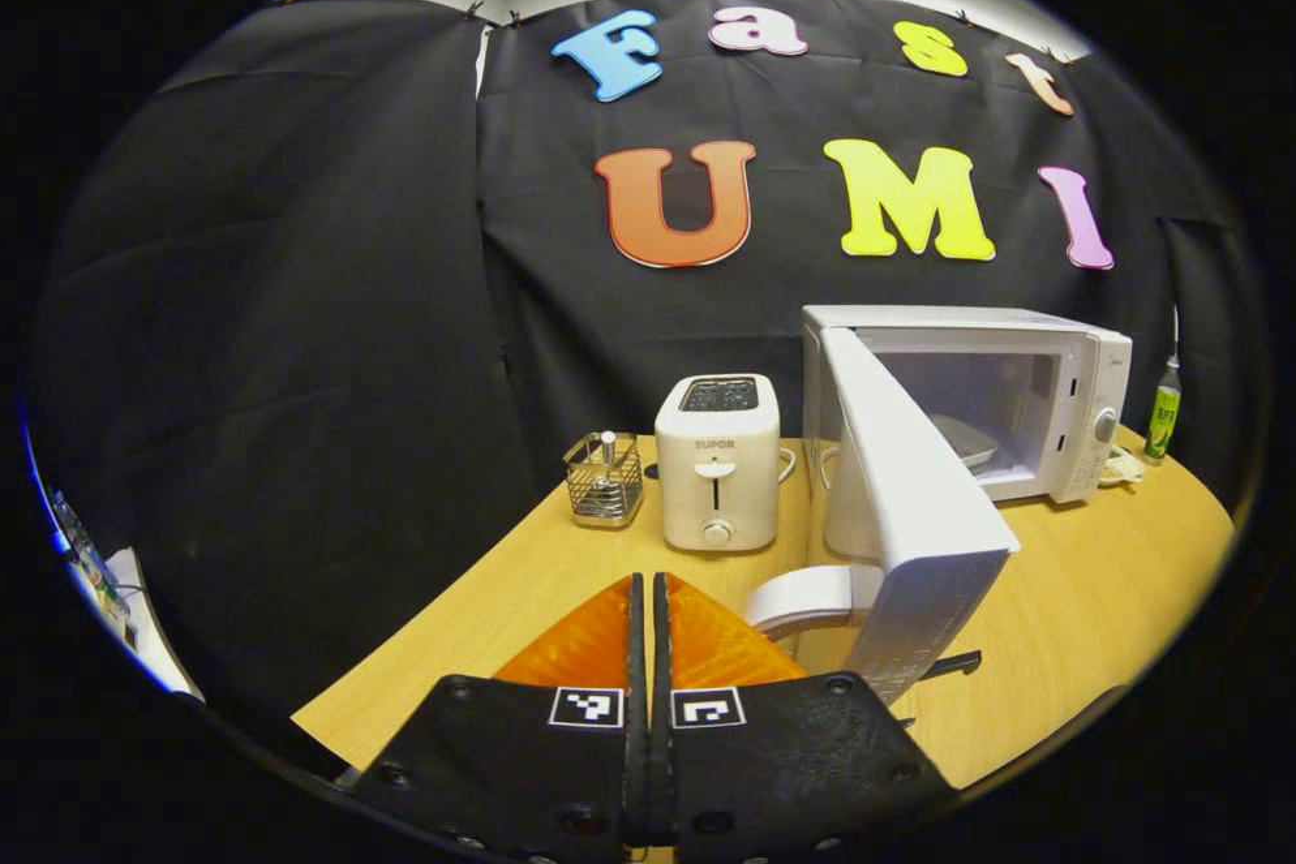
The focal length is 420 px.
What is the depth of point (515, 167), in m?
0.702
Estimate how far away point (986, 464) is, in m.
0.408
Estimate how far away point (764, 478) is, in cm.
37.5
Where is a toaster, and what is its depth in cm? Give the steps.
Pixel: (719, 460)
Endpoints: (657, 467), (781, 461)
Apparent span = sqrt((781 - 657)**2 + (467 - 461)**2) = 124 px
Real span ~ 11.7 cm
Depth = focal length * real span / apparent span = 420 * 11.7 / 124 = 39.6 cm
